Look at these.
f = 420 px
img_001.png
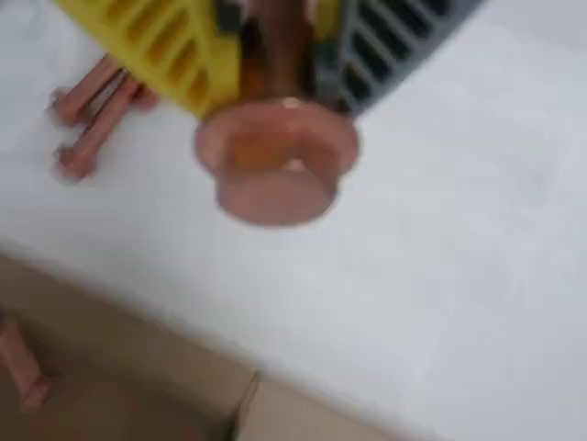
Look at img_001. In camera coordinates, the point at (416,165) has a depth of 34cm.
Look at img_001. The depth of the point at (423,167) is 34cm.
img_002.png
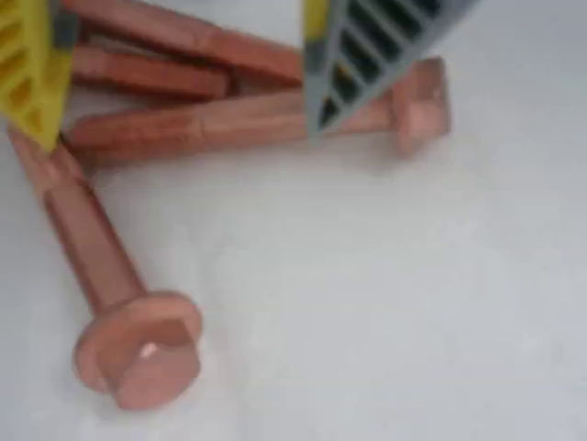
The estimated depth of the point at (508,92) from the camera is 16cm.
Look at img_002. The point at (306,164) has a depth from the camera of 16cm.
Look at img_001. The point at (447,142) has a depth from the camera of 35cm.
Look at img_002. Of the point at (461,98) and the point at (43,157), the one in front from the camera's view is the point at (43,157).
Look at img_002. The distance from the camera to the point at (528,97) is 16cm.
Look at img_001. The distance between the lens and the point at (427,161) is 34cm.
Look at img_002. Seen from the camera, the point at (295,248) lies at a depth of 17cm.
